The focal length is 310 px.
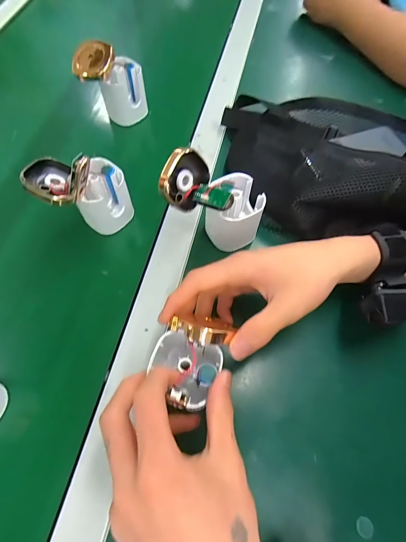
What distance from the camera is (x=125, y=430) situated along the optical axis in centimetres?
19.5

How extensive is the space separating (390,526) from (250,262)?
0.242m

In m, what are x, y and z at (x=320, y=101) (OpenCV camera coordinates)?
(0.164, -0.236, 0.430)

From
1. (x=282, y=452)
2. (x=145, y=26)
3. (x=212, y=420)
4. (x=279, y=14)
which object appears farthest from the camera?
(x=145, y=26)

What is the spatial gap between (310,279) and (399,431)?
17.7 cm

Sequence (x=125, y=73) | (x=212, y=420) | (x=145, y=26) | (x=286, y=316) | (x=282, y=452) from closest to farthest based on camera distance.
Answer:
(x=212, y=420) → (x=286, y=316) → (x=282, y=452) → (x=125, y=73) → (x=145, y=26)

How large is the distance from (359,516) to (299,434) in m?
0.071

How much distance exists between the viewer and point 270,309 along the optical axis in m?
0.243

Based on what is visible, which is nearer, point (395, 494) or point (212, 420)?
point (212, 420)

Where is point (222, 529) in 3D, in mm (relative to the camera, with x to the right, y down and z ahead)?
(10, 138, 165)

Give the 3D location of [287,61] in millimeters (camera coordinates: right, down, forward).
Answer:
(144, -353, 520)

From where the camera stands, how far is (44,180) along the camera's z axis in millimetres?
306

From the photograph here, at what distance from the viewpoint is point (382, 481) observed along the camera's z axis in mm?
268

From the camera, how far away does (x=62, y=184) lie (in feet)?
1.021

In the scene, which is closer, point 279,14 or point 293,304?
point 293,304

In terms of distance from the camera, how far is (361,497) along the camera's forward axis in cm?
26.2

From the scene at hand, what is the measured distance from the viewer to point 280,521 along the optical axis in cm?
24.8

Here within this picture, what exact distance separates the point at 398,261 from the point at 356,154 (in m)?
0.138

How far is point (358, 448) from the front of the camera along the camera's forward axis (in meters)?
0.284

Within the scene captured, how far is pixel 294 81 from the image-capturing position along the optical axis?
1.666 feet

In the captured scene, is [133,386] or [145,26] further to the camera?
[145,26]

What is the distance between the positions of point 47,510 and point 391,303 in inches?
49.12

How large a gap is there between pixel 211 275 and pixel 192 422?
0.386 ft
